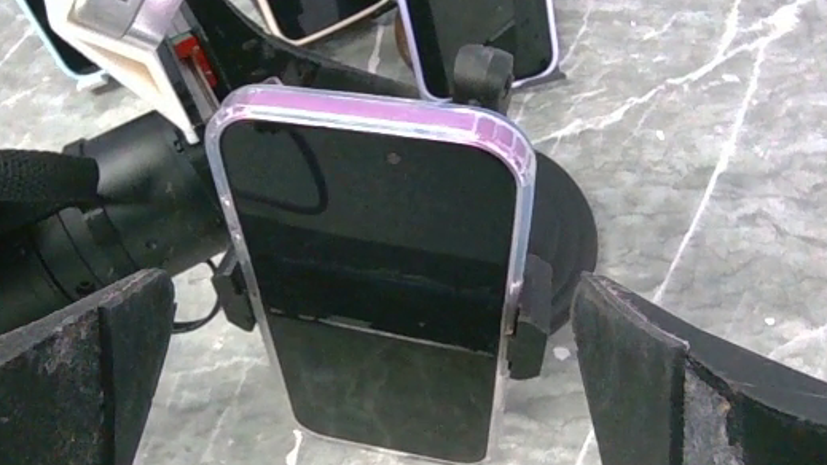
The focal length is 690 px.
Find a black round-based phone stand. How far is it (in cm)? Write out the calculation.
Pixel: (561, 244)
Edge pixels: (564, 171), (564, 324)
Span in pixels = 324 - 171 = 153 px
Real span ≈ 7.6 cm
Distance from the camera = focal length · real span / span in pixels = 690 · 7.6 / 153 = 34.3 cm
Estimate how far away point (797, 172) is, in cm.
35.1
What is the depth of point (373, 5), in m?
0.396
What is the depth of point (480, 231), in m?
0.169
